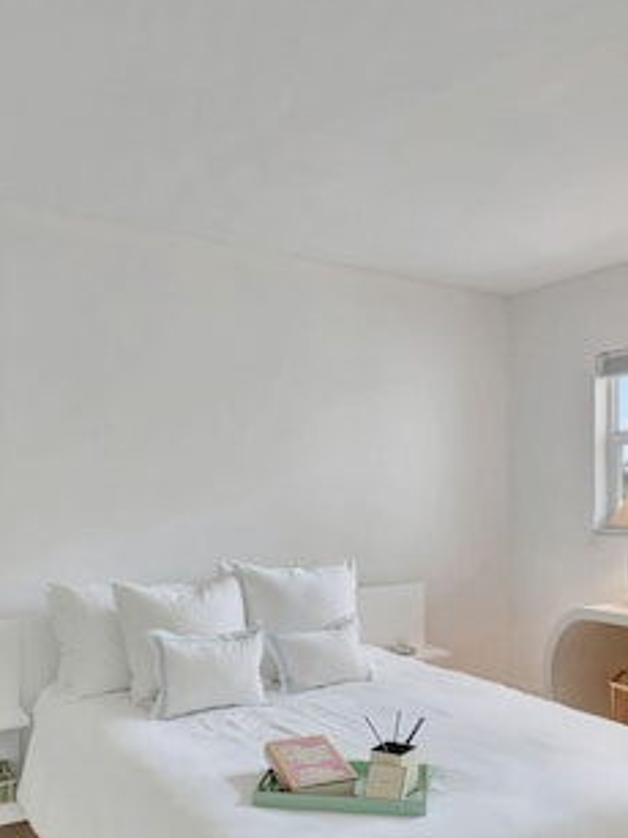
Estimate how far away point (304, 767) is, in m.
1.866
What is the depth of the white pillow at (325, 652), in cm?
281.6
